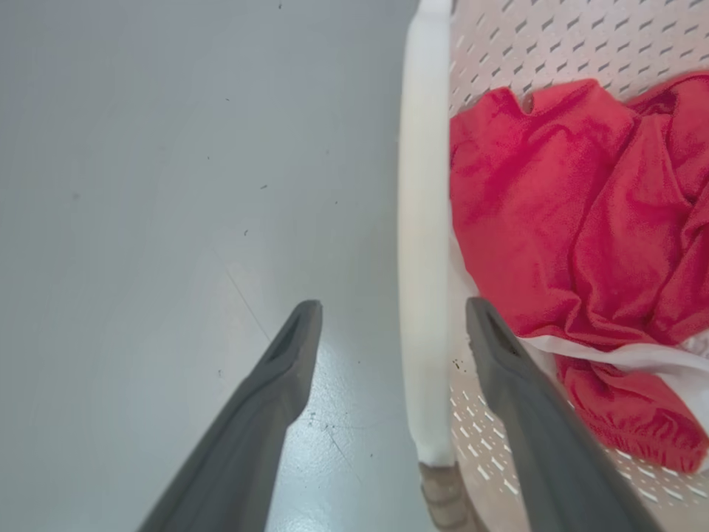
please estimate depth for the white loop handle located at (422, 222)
Around 8.3 cm.

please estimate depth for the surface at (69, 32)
Around 25.6 cm.

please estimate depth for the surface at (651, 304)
Around 17.5 cm.

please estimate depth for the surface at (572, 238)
Around 20.5 cm.

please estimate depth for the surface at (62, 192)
Around 25.6 cm.

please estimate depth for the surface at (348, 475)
Around 24.4 cm.

